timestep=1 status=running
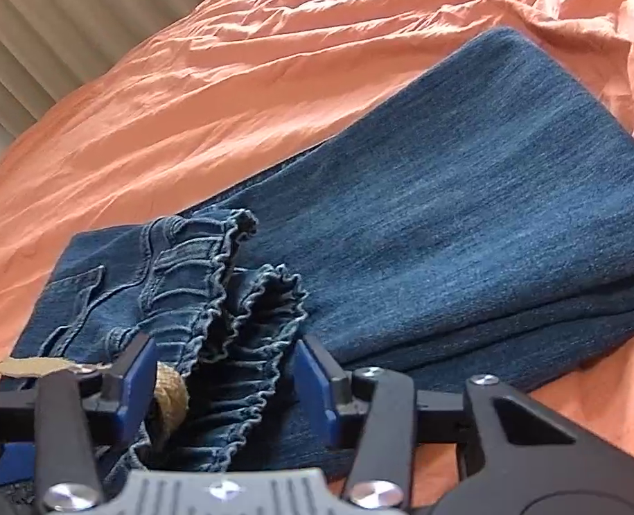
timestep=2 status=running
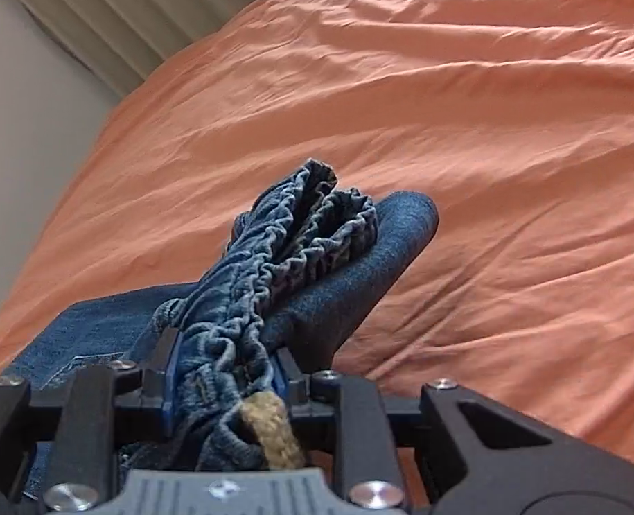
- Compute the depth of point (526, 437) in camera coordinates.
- 77 mm
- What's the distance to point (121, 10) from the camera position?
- 1603 mm
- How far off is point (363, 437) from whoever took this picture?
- 77 mm
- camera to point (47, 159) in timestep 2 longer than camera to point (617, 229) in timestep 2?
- Yes
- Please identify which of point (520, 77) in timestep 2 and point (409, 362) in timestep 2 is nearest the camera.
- Point (409, 362) in timestep 2
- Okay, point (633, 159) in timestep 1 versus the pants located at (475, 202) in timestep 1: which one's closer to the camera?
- Point (633, 159) in timestep 1
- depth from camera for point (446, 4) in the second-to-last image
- 427 mm
